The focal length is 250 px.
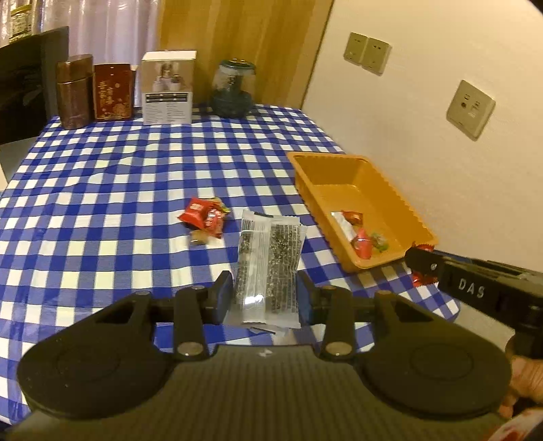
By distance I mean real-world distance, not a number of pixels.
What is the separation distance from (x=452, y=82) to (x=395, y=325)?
0.52 m

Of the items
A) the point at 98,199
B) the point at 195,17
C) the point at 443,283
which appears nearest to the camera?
the point at 443,283

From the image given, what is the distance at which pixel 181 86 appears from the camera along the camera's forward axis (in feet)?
1.80

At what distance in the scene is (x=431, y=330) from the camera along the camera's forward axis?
0.06 m

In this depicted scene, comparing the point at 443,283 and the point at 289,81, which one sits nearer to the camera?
the point at 443,283

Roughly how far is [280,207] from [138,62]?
138.7 centimetres

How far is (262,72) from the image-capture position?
0.73 metres

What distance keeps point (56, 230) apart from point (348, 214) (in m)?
0.52

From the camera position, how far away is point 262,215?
177 millimetres

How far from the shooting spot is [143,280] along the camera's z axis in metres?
0.30

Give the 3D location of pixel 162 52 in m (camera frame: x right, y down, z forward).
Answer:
(-0.265, -0.421, 0.520)

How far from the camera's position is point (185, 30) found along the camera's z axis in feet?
1.80

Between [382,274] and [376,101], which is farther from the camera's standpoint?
[376,101]

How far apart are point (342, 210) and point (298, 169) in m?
0.12

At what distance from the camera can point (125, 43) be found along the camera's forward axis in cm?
106.8

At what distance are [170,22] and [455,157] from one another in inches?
30.22

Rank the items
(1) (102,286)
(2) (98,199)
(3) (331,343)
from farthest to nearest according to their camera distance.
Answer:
(2) (98,199), (1) (102,286), (3) (331,343)

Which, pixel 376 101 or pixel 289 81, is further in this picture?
pixel 289 81

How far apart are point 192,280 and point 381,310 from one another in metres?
0.28

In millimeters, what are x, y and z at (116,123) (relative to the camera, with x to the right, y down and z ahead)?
(-400, -248, 572)

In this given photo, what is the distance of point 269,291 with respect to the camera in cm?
14.6

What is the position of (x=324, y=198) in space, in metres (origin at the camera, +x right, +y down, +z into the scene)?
(0.122, -0.033, 0.506)

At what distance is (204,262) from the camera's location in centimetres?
34.4
